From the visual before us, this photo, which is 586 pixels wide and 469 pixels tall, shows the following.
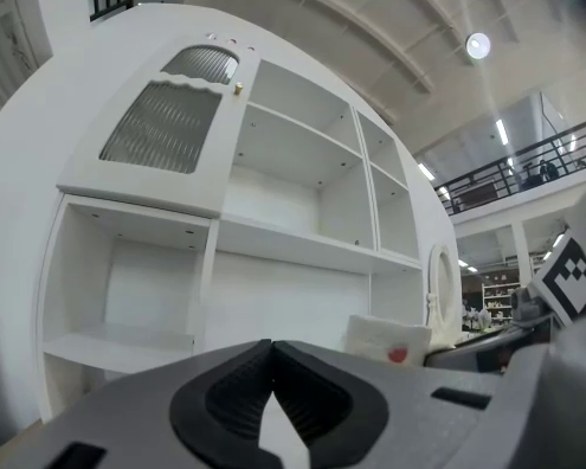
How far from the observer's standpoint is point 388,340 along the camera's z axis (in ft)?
0.478

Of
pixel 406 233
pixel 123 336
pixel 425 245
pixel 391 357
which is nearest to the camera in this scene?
pixel 391 357

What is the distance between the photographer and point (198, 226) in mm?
277

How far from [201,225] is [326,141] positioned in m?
0.436

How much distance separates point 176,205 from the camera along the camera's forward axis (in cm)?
24.7

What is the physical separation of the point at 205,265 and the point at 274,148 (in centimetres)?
44.3

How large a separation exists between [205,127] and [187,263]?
1.150ft

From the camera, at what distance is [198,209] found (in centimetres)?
26.2

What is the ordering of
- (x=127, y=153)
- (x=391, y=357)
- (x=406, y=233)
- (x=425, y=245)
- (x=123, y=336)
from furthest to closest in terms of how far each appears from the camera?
(x=425, y=245) > (x=406, y=233) > (x=123, y=336) > (x=127, y=153) > (x=391, y=357)

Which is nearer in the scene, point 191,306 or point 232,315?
point 191,306

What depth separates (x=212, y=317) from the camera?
0.437 meters

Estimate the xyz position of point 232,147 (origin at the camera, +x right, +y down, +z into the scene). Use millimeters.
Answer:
(-113, -171, 321)

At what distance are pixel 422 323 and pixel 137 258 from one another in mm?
940

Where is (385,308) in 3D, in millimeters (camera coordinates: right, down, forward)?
(397, 303, 681)

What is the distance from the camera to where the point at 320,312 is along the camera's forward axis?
61.5 centimetres

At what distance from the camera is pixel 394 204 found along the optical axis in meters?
0.746

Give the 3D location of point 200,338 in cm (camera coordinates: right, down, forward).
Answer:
(-13.7, 15.5, 22.0)

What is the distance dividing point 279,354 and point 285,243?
320 mm

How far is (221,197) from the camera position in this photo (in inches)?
11.19

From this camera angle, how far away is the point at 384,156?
844 millimetres

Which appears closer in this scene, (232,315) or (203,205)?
(203,205)

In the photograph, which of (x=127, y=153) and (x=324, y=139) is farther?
(x=324, y=139)

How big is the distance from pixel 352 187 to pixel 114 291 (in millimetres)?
782
